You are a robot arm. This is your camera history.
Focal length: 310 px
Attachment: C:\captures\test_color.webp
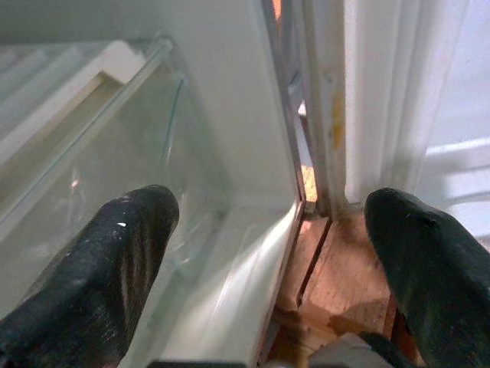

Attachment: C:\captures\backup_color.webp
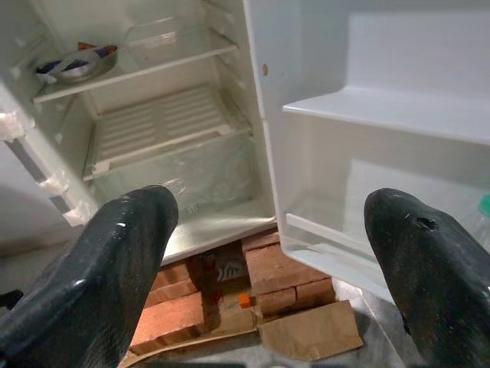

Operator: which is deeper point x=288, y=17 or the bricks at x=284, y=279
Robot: the bricks at x=284, y=279
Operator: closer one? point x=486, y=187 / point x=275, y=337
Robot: point x=486, y=187
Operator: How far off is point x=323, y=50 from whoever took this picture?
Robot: 431 millimetres
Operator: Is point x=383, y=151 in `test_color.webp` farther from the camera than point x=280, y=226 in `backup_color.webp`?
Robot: no
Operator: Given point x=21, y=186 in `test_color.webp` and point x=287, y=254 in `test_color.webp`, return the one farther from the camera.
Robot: point x=287, y=254 in `test_color.webp`
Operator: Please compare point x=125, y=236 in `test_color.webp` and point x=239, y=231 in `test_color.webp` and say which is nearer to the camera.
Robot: point x=125, y=236 in `test_color.webp`
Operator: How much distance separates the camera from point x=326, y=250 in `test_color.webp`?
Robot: 391 millimetres
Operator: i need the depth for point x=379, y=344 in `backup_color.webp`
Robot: 770 millimetres
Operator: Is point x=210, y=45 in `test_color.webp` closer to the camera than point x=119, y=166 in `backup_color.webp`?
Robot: yes
